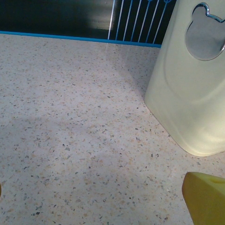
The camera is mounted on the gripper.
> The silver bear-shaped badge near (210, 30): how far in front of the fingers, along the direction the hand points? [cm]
10.0cm.
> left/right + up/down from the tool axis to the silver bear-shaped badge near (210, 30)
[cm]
10.0cm to the right, 6.8cm up.
